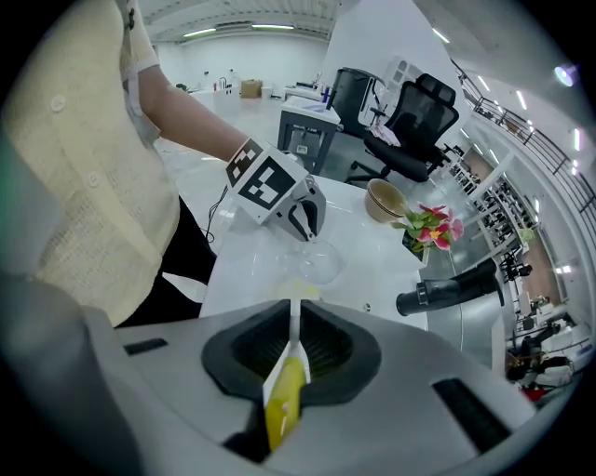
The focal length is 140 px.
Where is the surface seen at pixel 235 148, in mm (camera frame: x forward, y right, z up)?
(188, -97, 131)

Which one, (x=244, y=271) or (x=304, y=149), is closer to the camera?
(x=244, y=271)

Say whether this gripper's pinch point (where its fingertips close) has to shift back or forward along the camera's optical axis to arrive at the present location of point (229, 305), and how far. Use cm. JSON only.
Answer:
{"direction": "forward", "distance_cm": 7.2}

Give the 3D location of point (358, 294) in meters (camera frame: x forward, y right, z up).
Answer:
(0.225, 0.106, -0.109)

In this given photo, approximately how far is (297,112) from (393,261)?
1018 mm

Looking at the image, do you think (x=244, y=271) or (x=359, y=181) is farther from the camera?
(x=359, y=181)

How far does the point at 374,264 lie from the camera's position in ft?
0.850

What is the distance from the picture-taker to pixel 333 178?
1.265m

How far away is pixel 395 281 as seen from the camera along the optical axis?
243 millimetres

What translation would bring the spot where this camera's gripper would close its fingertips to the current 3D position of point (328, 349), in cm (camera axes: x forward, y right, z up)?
(-3.7, 2.5, -1.8)

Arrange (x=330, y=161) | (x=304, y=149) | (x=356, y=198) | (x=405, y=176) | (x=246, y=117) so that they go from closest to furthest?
(x=356, y=198) < (x=405, y=176) < (x=304, y=149) < (x=330, y=161) < (x=246, y=117)

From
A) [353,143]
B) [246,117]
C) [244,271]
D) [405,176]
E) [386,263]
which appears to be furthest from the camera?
[246,117]

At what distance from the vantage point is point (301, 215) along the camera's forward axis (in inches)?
11.00

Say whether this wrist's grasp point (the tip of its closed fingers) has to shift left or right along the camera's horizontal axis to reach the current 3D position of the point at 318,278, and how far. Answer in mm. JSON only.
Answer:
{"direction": "right", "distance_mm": 41}

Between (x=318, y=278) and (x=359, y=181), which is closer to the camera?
(x=318, y=278)

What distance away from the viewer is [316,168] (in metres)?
1.129

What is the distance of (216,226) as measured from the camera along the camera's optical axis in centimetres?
105.2

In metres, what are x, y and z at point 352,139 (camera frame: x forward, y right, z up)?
(1.912, 0.867, 1.478)

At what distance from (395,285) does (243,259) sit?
0.290 meters

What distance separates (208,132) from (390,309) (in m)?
0.429

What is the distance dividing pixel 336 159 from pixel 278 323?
5.647 feet

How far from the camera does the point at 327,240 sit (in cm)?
27.1

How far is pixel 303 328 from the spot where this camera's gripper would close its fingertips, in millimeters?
26

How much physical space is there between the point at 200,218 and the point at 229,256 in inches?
44.47

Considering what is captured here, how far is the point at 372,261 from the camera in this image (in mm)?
262

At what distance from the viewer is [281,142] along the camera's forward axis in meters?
0.949

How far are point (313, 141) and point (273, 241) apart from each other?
4.391 ft
